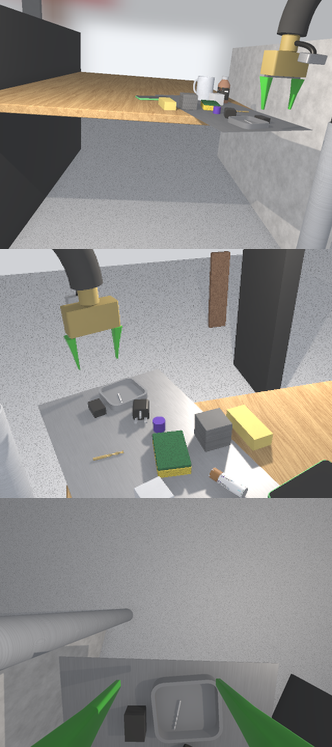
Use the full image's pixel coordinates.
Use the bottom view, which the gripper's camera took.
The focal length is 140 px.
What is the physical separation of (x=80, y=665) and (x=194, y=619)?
81.9cm

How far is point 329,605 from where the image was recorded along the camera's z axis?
930 millimetres

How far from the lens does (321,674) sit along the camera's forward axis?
3.250ft

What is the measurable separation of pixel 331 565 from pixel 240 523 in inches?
26.49

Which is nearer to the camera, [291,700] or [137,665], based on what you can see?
[137,665]

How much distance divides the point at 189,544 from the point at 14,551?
1180mm

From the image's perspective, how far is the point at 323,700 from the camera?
773 millimetres

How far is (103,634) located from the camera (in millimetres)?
936

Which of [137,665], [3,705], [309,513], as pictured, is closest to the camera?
[137,665]

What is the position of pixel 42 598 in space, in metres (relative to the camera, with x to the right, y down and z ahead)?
(-0.865, -0.165, 0.948)

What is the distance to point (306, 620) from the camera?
3.097ft

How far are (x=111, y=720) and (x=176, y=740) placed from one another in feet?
0.353

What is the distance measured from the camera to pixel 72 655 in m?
0.658

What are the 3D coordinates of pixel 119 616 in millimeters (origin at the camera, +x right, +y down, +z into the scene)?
(-235, -27, 680)

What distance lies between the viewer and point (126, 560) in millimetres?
911

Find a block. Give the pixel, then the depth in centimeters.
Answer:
[135, 723], 20.0 centimeters

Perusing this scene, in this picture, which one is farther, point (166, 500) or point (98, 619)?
point (166, 500)

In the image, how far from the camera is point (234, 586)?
3.027 ft

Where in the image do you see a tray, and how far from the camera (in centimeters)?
(192,711), 21.4 centimeters
